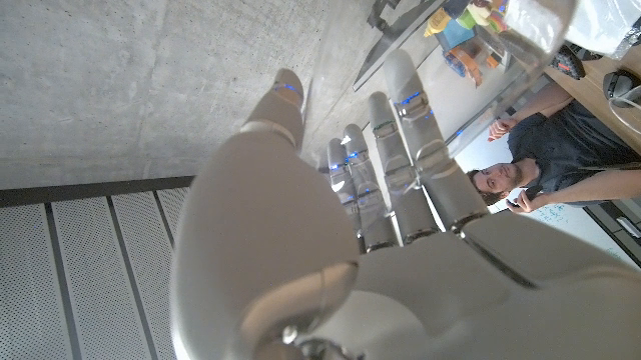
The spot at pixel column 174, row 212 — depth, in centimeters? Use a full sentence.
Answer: Measured from the camera, the spot at pixel column 174, row 212 is 135.2 centimeters away.
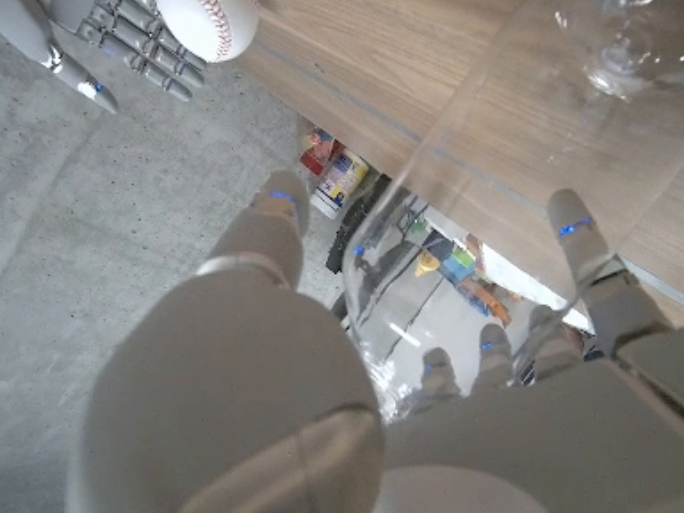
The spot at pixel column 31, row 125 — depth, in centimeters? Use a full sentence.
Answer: Measured from the camera, the spot at pixel column 31, row 125 is 88.2 centimeters away.
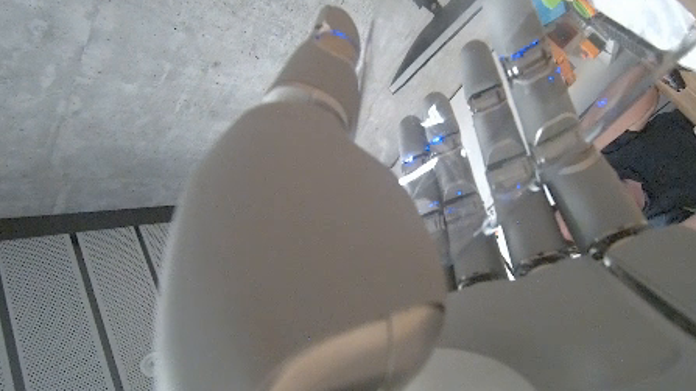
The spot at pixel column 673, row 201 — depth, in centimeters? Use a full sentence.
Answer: Measured from the camera, the spot at pixel column 673, row 201 is 92.3 centimeters away.
